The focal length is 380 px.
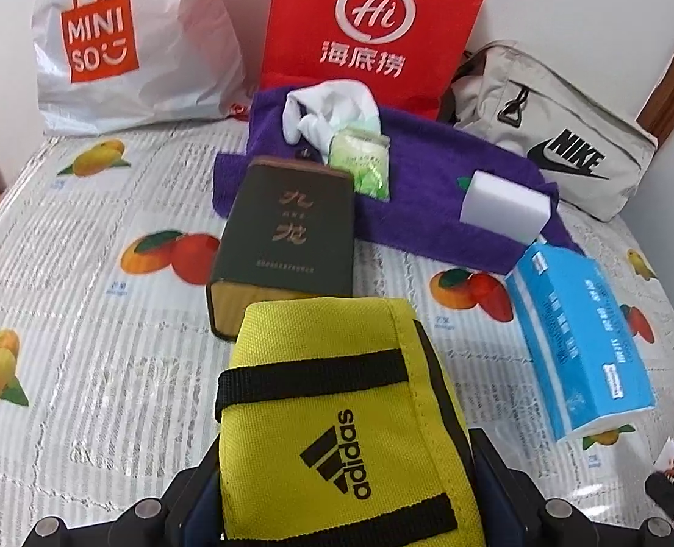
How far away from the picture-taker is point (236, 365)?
0.329 feet

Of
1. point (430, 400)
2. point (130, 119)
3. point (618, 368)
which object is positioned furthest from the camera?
point (130, 119)

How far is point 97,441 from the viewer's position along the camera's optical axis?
0.169m

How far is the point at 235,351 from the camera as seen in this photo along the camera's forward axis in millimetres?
105

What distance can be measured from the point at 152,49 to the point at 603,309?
0.462m

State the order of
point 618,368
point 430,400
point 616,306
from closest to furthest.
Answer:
point 430,400, point 618,368, point 616,306

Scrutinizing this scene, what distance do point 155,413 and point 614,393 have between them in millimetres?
304

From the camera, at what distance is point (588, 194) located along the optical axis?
0.464 metres

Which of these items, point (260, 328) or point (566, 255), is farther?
point (566, 255)

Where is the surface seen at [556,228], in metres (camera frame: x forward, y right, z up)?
(0.371, 0.246, 0.061)

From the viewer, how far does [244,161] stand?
0.896 ft

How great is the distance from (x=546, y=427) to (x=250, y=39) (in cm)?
52.7

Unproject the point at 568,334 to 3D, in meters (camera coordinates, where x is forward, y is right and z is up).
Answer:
(0.234, 0.170, -0.039)

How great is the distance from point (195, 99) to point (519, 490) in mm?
429

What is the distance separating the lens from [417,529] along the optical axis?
0.073 m

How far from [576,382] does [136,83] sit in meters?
0.467

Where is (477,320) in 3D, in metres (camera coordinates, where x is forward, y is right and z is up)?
(0.290, 0.115, -0.036)

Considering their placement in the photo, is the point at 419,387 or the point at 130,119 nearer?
the point at 419,387

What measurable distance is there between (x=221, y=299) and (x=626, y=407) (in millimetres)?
281

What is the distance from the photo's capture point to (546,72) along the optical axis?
402 millimetres

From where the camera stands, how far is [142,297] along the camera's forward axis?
0.786 feet

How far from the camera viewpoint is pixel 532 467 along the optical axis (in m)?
0.209

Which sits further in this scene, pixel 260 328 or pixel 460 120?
pixel 460 120
